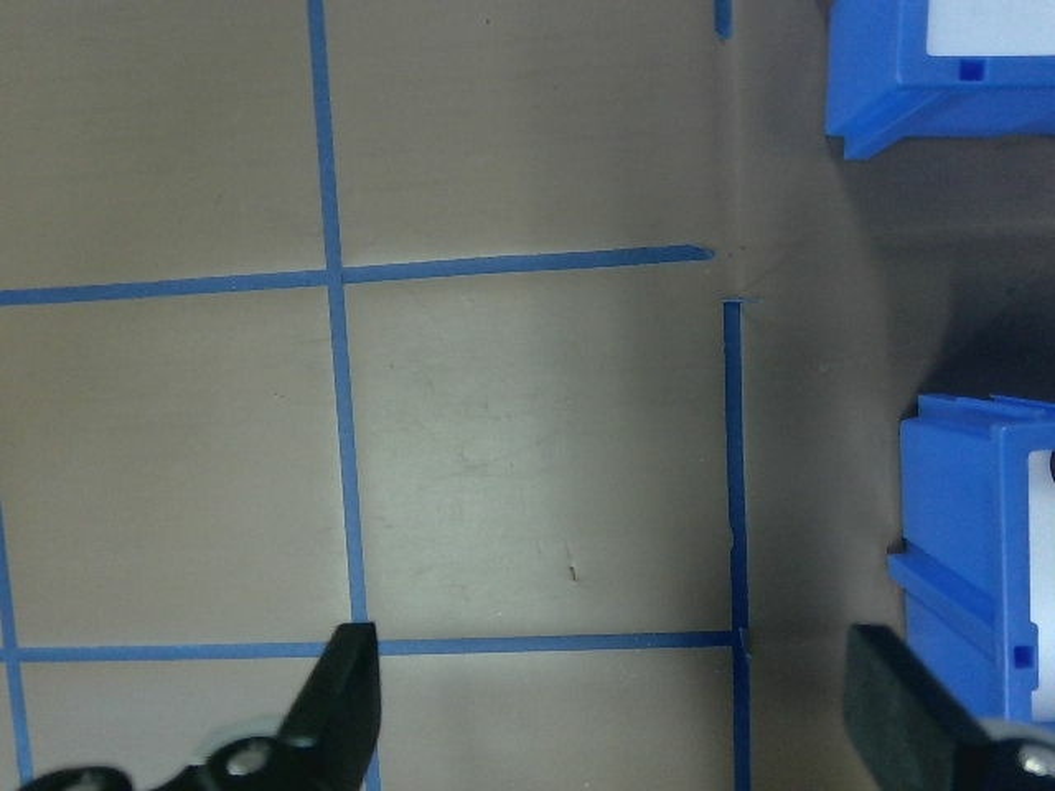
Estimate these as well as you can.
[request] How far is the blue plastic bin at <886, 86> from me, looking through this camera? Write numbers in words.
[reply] Thirty-four centimetres.
